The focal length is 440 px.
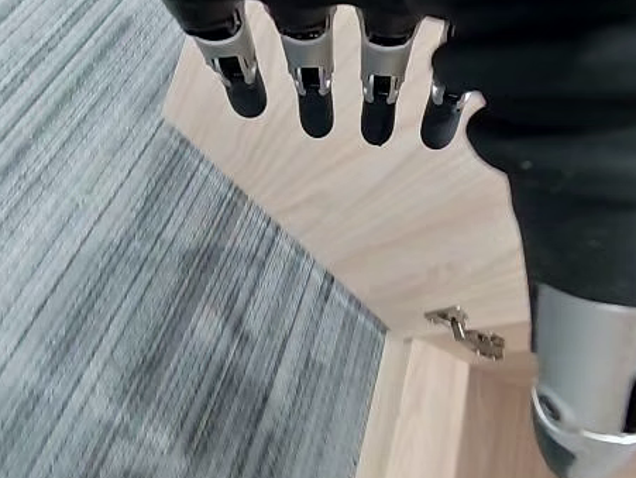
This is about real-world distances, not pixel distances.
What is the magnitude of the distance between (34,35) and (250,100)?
504mm

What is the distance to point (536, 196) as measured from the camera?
0.195ft

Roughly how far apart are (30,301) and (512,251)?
0.461 m

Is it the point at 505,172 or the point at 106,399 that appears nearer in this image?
the point at 505,172

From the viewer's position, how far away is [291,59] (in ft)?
0.524

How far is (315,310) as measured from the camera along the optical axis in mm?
588

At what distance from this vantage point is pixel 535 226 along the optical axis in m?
0.063

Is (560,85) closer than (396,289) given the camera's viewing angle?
Yes

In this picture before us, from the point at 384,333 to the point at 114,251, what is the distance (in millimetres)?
363

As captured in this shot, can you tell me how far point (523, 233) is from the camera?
0.224ft

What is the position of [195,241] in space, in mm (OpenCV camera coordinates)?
(-148, 3, 544)

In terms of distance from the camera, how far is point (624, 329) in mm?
62

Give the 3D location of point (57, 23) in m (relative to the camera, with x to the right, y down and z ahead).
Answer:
(-0.312, -0.259, 0.551)

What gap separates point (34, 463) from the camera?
0.414 meters

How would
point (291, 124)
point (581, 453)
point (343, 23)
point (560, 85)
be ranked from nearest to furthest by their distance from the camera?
point (560, 85) → point (581, 453) → point (343, 23) → point (291, 124)

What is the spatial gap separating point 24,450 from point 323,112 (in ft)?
1.407

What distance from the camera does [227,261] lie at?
1.819ft

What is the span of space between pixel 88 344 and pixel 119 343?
2.8 centimetres

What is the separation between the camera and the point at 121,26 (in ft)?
1.937

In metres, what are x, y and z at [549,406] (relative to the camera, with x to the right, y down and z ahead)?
(0.044, 0.032, 0.081)

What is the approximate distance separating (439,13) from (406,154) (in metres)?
0.313

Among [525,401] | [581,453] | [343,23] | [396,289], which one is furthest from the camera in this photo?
[525,401]
